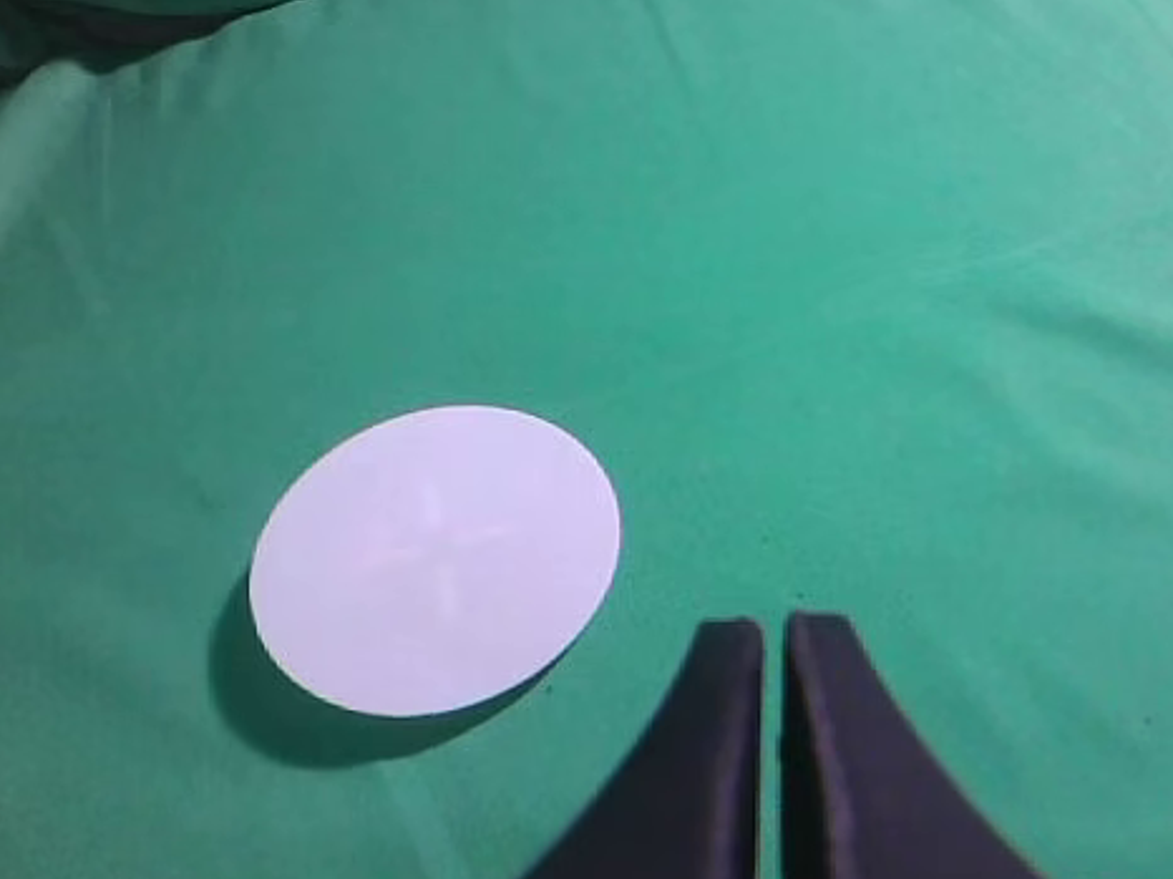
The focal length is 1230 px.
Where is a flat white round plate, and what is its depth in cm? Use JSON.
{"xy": [436, 557], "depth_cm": 40.6}
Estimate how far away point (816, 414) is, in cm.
42.7
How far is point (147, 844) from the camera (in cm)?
36.4
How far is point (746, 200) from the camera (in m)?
0.509
